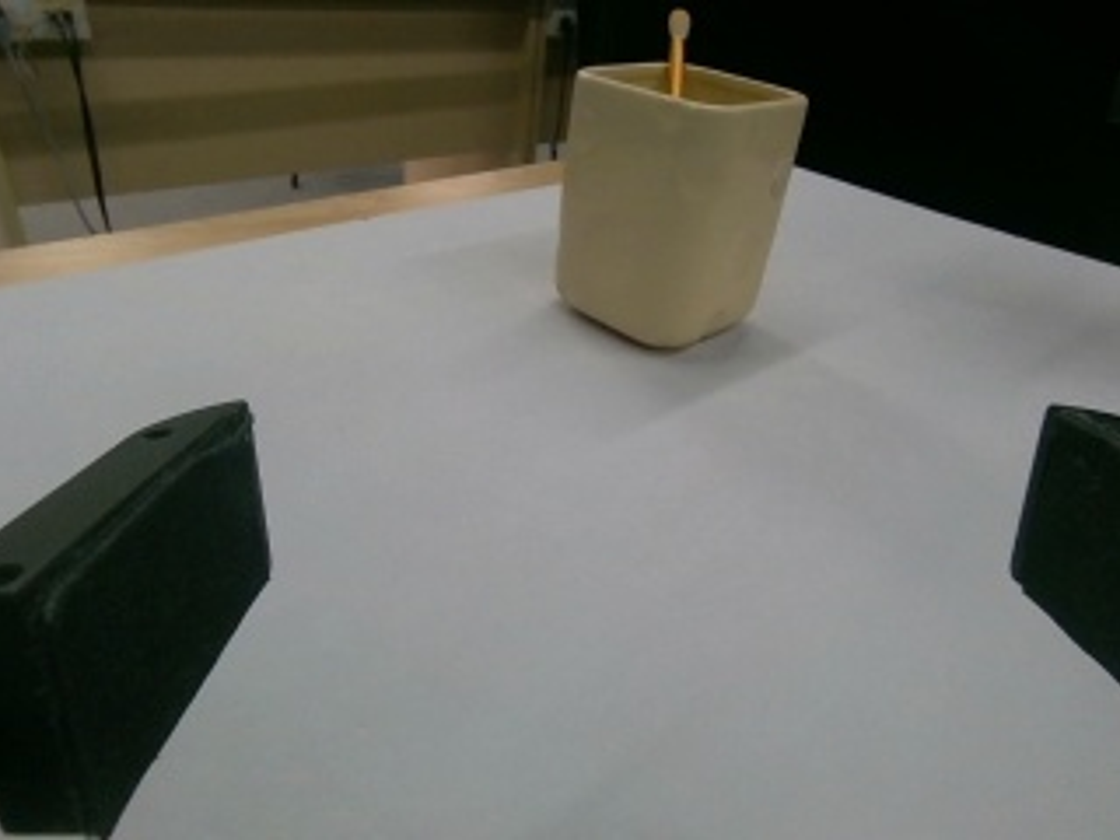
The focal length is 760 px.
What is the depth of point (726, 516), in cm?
26.5
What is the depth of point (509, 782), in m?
0.177
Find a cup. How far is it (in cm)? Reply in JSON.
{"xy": [680, 162], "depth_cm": 30.4}
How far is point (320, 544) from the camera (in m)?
0.234
